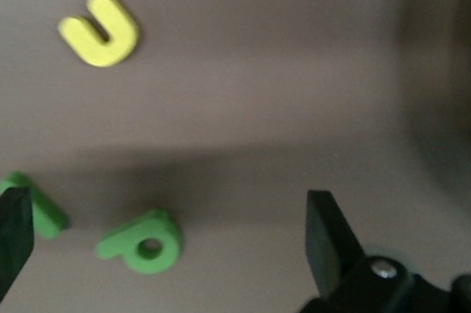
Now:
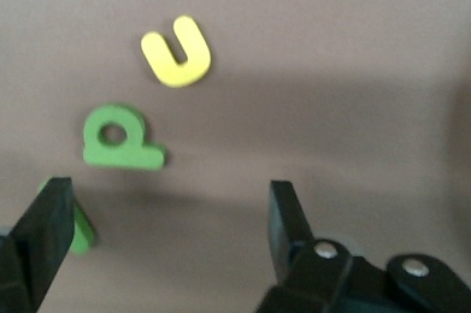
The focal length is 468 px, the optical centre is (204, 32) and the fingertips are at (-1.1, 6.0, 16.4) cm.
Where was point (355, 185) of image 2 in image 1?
[312, 130]
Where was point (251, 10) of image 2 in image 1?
out of view
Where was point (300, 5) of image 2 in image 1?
out of view
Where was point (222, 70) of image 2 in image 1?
[151, 39]
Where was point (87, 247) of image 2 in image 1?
[57, 231]
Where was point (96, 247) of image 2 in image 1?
[68, 229]
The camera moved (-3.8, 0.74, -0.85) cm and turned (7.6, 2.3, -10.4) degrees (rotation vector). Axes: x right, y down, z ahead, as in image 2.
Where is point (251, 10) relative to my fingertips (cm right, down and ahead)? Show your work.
Match in image 1: out of view, so can't triangulate
Estimated depth ≈ 19.0 cm
Right of the camera = (x - centre x) · depth / focal length = (251 - 204) · 19.0 / 468 = 1.9 cm
Down from the camera = (y - centre y) · depth / focal length = (10 - 32) · 19.0 / 468 = -0.9 cm
From the fingertips = (right, down, depth) - fingertips = (1.9, -0.9, 19.0) - (-1.1, 6.0, 16.4) = (3.0, -6.9, 2.6) cm
Between the fingers? no
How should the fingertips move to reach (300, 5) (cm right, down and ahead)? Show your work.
Match in image 1: out of view, so can't triangulate
Estimated depth ≈ 19.0 cm
Right of the camera = (x - centre x) · depth / focal length = (300 - 204) · 19.0 / 468 = 3.9 cm
Down from the camera = (y - centre y) · depth / focal length = (5 - 32) · 19.0 / 468 = -1.1 cm
From the fingertips = (right, down, depth) - fingertips = (3.9, -1.1, 19.0) - (-1.1, 6.0, 16.4) = (5.0, -7.1, 2.6) cm
Between the fingers? no
